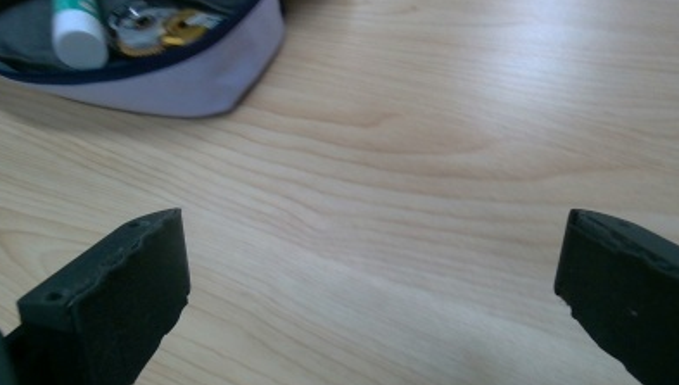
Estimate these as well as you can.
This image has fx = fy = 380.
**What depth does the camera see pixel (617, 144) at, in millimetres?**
I'd say 170mm.

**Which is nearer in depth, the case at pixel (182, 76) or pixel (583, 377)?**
It's pixel (583, 377).

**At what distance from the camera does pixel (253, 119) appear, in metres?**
Its depth is about 0.202m.

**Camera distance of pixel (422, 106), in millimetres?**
The depth is 195mm.

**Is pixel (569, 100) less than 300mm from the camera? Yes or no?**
Yes

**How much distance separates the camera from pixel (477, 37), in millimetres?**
Its depth is about 222mm.

